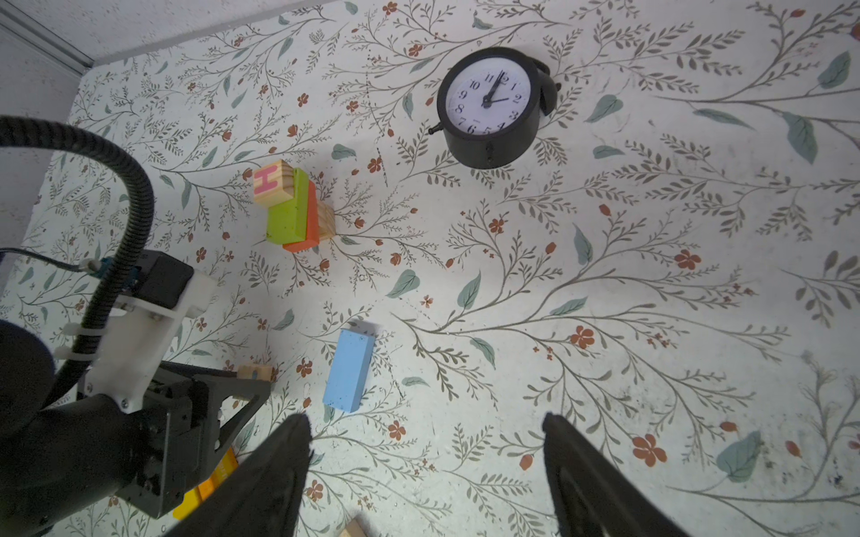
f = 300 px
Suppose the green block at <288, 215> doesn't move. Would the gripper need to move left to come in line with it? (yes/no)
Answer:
Yes.
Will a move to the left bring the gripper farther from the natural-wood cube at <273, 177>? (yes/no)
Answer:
No.
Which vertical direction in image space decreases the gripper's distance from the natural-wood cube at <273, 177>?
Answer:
Up.
